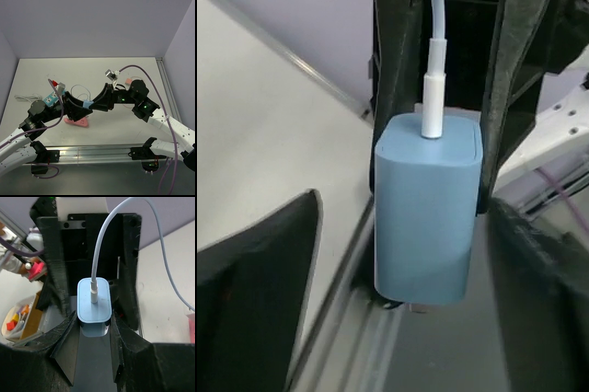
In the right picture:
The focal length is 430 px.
The left-right offset of the plug seen at (428, 212) with respect to the end effector is 8 mm to the right.
